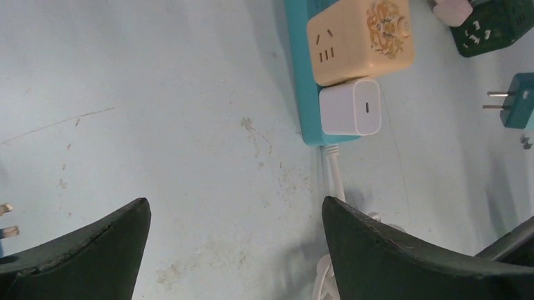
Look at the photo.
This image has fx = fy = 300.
Q: From the camera's view, to which side is the teal plastic power strip at [309, 125] displaced from the gripper, left or right?
A: right
Q: Going sideways from the left border of the picture to the teal plastic power strip at [309, 125], would the path cross the teal plug at [516, 108]'s horizontal position?
A: no
Q: Hand placement for shoving the teal plug at [516, 108] toward the gripper: right or left side of it, from the camera's view?
A: right
